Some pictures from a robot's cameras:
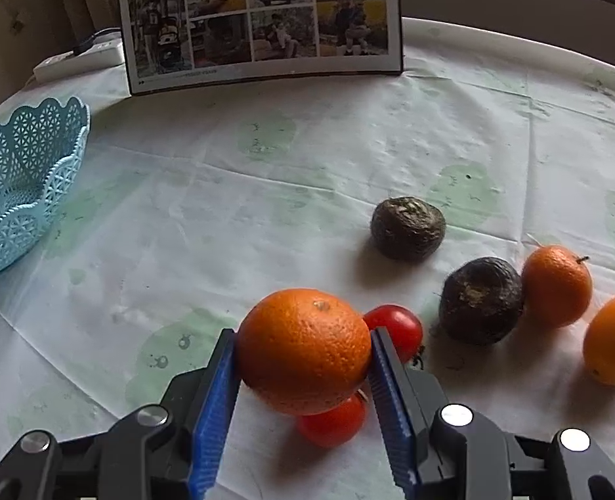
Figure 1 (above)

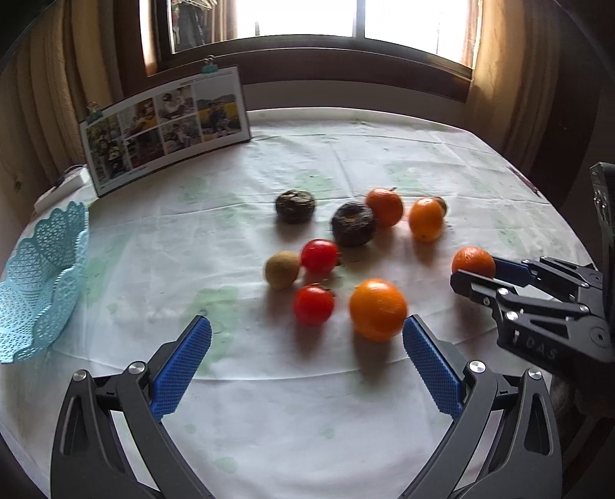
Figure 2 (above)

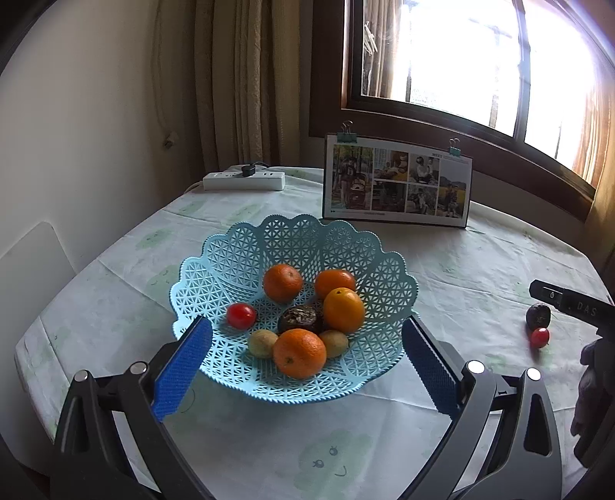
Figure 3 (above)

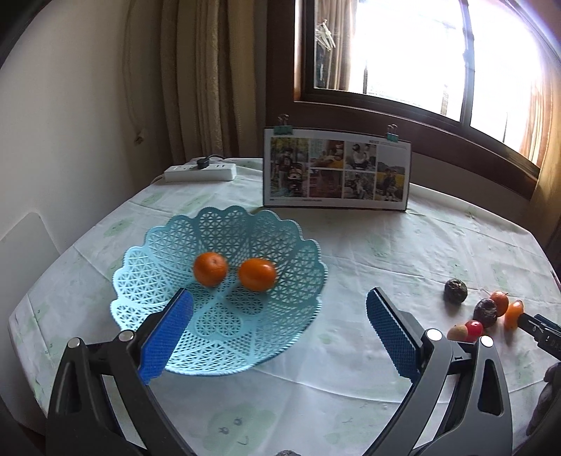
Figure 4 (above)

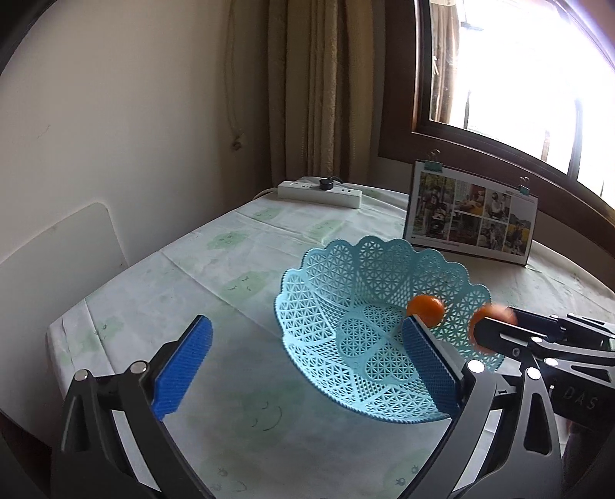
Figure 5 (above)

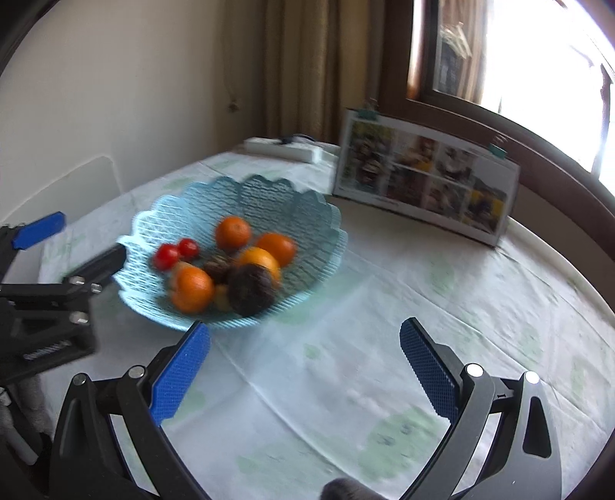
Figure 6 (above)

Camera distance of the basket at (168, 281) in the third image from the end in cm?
23.1 centimeters

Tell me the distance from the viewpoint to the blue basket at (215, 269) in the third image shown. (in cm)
23.7 centimeters

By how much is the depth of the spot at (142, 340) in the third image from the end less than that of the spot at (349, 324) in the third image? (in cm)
13.1 centimeters

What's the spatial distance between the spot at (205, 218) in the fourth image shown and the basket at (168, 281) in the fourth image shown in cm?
9.6 centimeters

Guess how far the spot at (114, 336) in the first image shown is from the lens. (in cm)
19.4 centimeters

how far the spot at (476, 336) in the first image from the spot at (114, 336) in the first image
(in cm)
17.8 centimeters

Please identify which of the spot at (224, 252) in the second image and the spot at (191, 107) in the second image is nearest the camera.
The spot at (224, 252) in the second image

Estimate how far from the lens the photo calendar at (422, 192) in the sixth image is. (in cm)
31.2 centimeters

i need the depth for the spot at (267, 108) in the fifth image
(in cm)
75.4 centimeters

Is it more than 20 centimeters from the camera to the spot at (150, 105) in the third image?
Yes

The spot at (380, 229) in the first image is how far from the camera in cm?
20.7 centimeters

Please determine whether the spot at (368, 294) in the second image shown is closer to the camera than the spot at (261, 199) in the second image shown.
Yes

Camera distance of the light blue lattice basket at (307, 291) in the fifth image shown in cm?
23.2 centimeters

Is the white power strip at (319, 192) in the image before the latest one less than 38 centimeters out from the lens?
No

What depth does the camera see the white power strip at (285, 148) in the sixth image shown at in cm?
48.4 centimeters

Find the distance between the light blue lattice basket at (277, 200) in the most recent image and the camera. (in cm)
27.8 centimeters

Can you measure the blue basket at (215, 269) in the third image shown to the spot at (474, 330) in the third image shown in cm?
29.9 centimeters

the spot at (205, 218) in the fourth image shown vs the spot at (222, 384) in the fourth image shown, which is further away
The spot at (205, 218) in the fourth image shown

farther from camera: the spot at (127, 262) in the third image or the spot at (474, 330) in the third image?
The spot at (127, 262) in the third image

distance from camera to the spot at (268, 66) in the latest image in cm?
64.8 centimeters

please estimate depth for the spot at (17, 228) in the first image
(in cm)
19.6 centimeters

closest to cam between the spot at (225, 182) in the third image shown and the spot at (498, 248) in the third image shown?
The spot at (498, 248) in the third image shown

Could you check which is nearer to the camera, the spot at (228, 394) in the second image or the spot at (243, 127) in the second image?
The spot at (228, 394) in the second image

